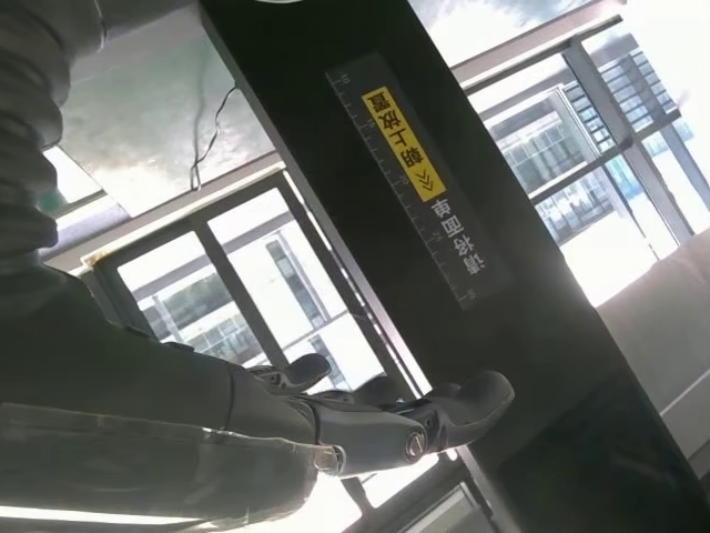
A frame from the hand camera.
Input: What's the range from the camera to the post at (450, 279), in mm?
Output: Approximately 354 mm.
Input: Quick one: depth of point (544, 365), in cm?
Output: Estimated at 35 cm.
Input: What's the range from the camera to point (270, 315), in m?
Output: 2.95 m from the camera.
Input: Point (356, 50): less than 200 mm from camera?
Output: No
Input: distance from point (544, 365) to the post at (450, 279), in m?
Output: I get 0.10 m.
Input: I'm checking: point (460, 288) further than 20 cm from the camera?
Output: Yes
